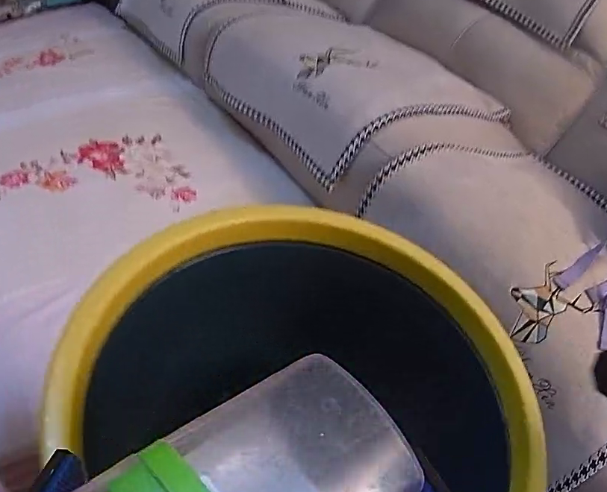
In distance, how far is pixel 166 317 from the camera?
223 millimetres

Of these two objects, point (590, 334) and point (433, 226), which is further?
point (433, 226)

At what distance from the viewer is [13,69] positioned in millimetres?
1254

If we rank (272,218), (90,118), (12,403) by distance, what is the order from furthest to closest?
(90,118), (12,403), (272,218)

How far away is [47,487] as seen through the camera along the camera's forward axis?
78 millimetres

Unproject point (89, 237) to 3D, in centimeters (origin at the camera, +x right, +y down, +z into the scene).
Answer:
(-40.1, -2.8, 80.9)

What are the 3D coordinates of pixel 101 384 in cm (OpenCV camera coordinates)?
(-8.6, 5.8, 17.6)

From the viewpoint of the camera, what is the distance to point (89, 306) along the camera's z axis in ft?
0.583

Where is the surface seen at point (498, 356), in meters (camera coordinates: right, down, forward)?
(0.106, 0.054, 0.226)

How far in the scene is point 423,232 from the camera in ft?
2.409

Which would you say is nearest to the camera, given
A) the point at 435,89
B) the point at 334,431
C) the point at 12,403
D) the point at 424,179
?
the point at 334,431

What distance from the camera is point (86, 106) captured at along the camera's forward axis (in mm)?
1139

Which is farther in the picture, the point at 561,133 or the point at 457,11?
the point at 457,11

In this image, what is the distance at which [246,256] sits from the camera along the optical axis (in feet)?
0.802

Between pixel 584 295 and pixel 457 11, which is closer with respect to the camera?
pixel 584 295

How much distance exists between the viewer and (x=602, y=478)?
0.497m

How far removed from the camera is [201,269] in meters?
0.230

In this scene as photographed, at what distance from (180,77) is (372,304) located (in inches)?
50.41

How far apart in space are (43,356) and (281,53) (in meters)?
0.797

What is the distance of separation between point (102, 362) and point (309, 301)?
5.24 inches

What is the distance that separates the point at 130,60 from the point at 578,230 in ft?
4.512

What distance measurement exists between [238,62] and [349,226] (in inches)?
36.63

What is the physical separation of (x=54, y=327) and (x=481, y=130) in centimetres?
93.2
